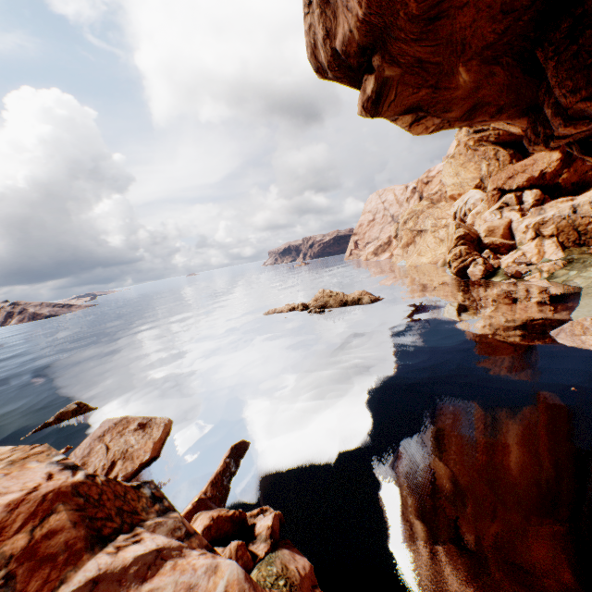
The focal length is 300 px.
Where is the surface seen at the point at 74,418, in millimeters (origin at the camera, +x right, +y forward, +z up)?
(-15998, 21375, -8851)

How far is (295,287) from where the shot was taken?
70.6 m

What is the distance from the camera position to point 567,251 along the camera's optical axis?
3647 centimetres

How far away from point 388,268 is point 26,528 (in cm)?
7464

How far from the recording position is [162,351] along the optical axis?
115 ft

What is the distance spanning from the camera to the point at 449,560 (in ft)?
26.4

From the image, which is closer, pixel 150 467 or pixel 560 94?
pixel 150 467

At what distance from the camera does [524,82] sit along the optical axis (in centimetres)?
1820

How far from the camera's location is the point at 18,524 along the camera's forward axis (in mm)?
3637

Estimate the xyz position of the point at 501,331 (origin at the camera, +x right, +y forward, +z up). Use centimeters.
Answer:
(1556, 2238, -269)

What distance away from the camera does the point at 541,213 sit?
4125 centimetres

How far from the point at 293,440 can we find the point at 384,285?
40.8 meters

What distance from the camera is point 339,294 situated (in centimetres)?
4094

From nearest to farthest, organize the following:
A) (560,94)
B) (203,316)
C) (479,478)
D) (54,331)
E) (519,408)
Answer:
(479,478), (519,408), (560,94), (203,316), (54,331)

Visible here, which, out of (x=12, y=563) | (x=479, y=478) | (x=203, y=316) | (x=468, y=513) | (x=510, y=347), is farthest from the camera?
(x=203, y=316)

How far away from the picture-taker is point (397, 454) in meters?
12.1

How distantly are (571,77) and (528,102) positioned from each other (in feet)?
16.1

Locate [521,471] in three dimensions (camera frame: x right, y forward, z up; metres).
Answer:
(7.84, 10.30, -6.10)

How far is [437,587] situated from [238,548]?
17.2 feet

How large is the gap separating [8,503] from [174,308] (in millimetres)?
75885

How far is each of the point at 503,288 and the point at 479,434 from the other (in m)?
28.5

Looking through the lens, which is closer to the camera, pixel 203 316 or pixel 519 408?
pixel 519 408
